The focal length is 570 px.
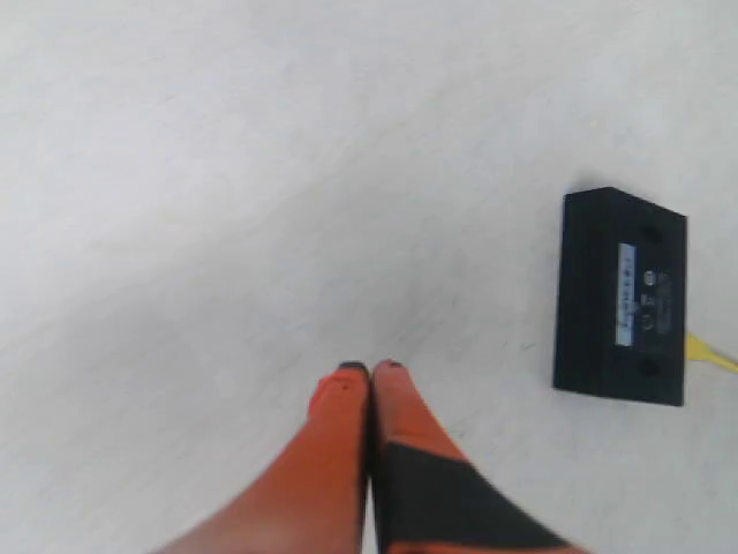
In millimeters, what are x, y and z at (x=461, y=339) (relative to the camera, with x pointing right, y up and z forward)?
(33, -31, 200)

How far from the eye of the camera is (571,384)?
0.713ft

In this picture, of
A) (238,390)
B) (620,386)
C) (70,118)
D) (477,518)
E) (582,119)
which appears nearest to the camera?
(477,518)

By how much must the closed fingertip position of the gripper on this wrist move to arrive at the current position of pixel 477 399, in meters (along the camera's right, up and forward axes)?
(0.038, -0.021, 0.083)

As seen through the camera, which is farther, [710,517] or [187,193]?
[710,517]

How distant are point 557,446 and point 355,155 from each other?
140 millimetres

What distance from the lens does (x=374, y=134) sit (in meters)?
0.183

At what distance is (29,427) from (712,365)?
0.987 feet

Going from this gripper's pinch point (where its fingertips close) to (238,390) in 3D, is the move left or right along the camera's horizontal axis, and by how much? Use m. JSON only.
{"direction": "left", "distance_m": 0.037}

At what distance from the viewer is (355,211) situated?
178mm

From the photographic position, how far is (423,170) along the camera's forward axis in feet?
0.637

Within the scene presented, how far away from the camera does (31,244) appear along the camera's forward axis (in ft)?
0.424

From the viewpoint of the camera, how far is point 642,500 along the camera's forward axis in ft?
0.829

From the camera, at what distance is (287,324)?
0.164 meters

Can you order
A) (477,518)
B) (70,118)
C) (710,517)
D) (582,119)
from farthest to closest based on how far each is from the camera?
(710,517)
(582,119)
(70,118)
(477,518)

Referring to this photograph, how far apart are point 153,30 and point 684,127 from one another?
0.261 metres

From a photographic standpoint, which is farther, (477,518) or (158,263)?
(158,263)

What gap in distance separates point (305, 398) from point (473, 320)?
0.070 m

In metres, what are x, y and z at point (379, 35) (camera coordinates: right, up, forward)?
(0.004, 0.071, 0.186)

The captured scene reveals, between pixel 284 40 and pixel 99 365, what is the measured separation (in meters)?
0.101

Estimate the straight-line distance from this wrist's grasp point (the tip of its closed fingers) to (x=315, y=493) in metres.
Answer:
0.050

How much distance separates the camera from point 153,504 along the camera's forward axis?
14.3 cm

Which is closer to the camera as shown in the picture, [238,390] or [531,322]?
[238,390]

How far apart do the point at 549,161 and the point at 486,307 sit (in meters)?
0.069

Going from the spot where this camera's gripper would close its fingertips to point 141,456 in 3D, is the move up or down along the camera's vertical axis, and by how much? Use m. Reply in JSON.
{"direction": "down", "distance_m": 0.019}

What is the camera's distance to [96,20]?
0.138m

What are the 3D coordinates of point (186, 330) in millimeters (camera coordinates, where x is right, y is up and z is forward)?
(-47, -20, 148)
